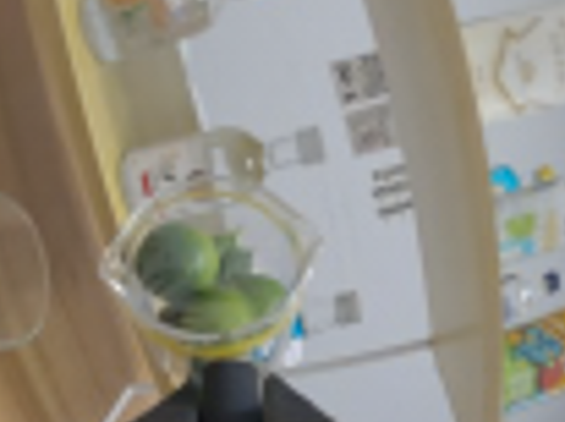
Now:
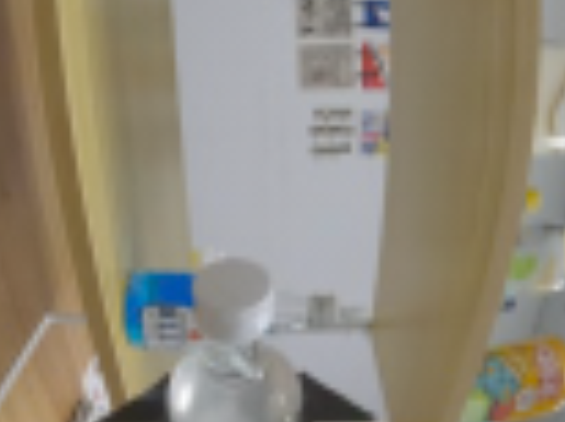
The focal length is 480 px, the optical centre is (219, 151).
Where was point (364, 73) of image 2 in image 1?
hidden
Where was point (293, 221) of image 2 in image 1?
[373, 285]
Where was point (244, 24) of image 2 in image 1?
[287, 104]
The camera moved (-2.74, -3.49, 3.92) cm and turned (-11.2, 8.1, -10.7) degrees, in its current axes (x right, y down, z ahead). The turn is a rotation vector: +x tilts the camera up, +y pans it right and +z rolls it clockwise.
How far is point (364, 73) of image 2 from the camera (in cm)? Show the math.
Same point in image 1: hidden, so can't triangulate
Estimated depth ≈ 194.8 cm
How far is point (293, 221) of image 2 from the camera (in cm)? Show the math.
Same point in image 1: (373, 285)
Lens distortion: too large to triangulate
Estimated depth ≈ 219.0 cm
